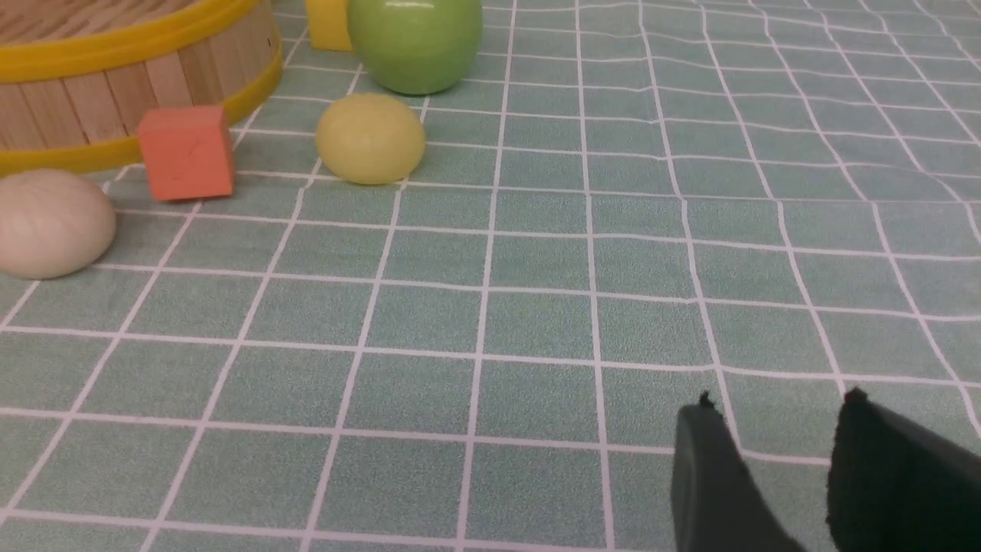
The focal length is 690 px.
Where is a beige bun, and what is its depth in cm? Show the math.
Position in the image: (50, 223)
Endpoints: (58, 170), (58, 277)
Span in the image = 277 − 170 = 107 px
Actual span ≈ 4.9 cm
Distance from the camera = focal length × actual span ÷ span in the image = 690 × 4.9 ÷ 107 = 31.6 cm
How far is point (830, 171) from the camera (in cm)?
35.0
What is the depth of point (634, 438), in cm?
23.8
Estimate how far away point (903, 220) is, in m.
0.315
